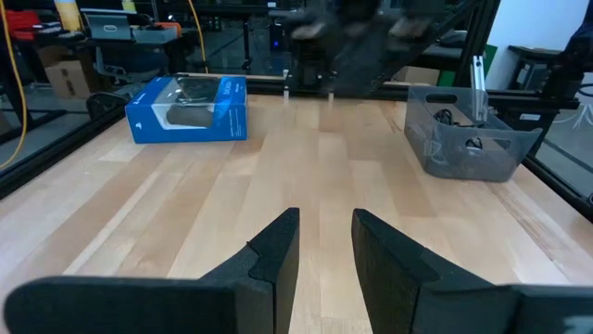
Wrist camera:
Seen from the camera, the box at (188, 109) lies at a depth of 0.488 meters.
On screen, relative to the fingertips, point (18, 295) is lower.
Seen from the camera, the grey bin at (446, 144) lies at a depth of 0.406 meters.
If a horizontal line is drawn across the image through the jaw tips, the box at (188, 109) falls above it.
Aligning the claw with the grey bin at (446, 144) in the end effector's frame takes 0.188 meters right and 0.051 meters down.
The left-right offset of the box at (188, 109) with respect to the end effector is 0.192 meters left.
